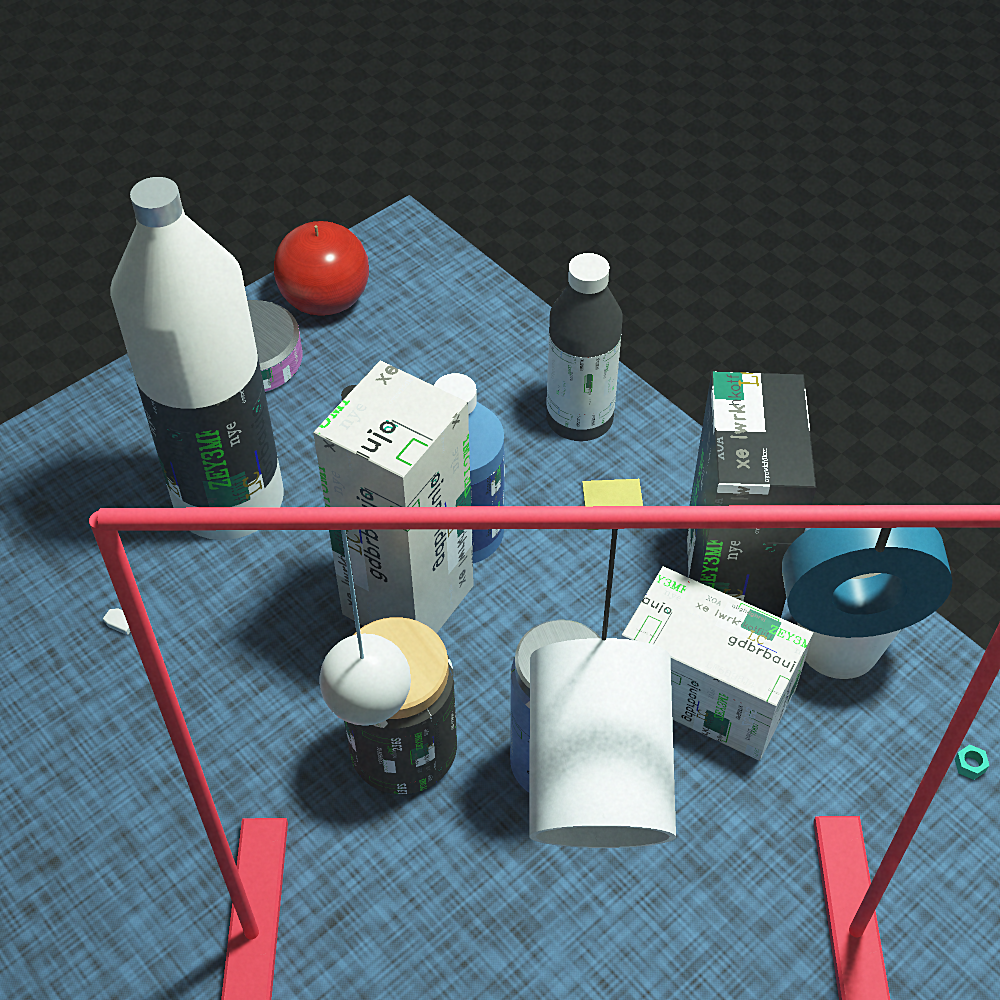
is the bottle at column 583, row 352 nearer to camera compared to the mug at column 601, row 744
True or false?
false
Please report the distance between the lens and the box at column 399, row 465. Give it in cm. Roughly is fine. Reply in plain English.
Maybe 91 cm.
Which of the two, the spot at pixel column 265, row 344 or the spot at pixel column 105, row 290, is further from the camera? Reply in plain English.
The spot at pixel column 105, row 290 is the farther one.
When you look at this picture and think about how far things are from the camera, which would you say is nearer, the spot at pixel column 967, row 385 or the spot at pixel column 829, row 843? Reply in plain English.
That would be the spot at pixel column 829, row 843.
The spot at pixel column 893, row 265 is less than 100 cm from camera, true? True or false?
false
Can you tell how far the spot at pixel column 411, row 550 is from the camera (cm)? Roughly is fine. Reply in plain English.
It's about 97 cm away.
how far away is the spot at pixel column 640, row 571 from the camera in this shot
Give it in cm. Roughly is fine. Reply in plain English.
112 cm from the camera.
